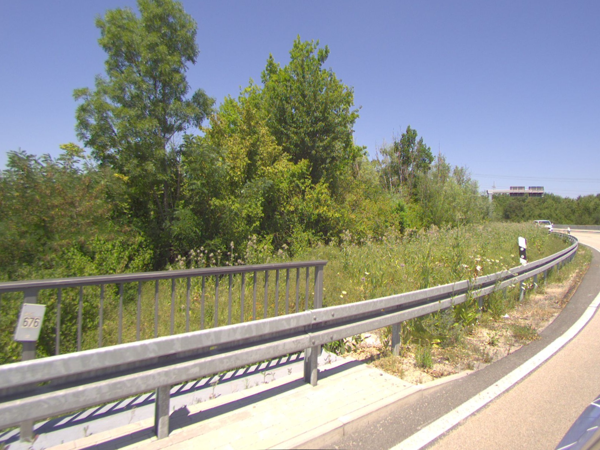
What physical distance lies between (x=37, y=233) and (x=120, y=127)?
3.05 metres

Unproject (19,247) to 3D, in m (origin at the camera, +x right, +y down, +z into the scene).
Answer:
(-5.77, 0.45, 7.73)

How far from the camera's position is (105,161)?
10334 millimetres

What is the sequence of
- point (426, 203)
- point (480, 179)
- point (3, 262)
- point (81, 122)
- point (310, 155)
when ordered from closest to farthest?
1. point (3, 262)
2. point (81, 122)
3. point (310, 155)
4. point (426, 203)
5. point (480, 179)

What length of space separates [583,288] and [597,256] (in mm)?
11708

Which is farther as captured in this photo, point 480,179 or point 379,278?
point 480,179

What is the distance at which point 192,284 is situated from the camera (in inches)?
403

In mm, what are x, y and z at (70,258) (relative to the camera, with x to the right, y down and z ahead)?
(-4941, 687, 8106)

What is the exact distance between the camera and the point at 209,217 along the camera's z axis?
1249cm

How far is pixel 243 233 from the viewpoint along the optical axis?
1185 cm

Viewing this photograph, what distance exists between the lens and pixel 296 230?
15027 mm

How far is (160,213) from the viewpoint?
11.2 m

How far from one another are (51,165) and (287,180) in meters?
8.40

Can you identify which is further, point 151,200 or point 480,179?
point 480,179

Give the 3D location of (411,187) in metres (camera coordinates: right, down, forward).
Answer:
(13.29, -4.32, 43.89)

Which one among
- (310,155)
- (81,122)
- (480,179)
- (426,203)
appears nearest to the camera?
(81,122)

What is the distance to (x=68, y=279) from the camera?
6.71 metres

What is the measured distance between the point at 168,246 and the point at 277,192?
6.46 m

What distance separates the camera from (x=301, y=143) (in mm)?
16866

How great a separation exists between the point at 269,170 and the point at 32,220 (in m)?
7.15

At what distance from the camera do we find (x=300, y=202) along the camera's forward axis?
1514cm

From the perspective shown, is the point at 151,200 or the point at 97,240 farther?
the point at 151,200

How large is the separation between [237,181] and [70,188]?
5321 millimetres
